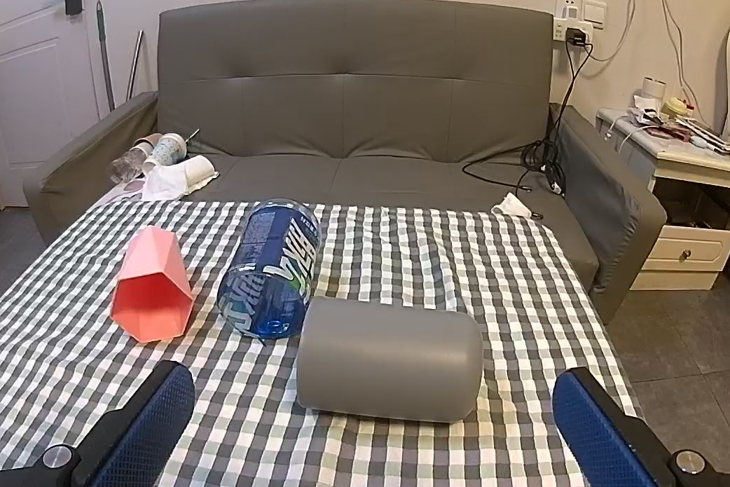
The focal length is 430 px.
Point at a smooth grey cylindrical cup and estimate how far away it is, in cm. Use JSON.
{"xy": [366, 357], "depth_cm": 22.7}
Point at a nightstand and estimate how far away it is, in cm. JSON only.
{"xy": [708, 211], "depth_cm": 113.6}
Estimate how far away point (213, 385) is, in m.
0.27
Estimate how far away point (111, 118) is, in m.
1.03
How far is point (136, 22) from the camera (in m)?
1.14
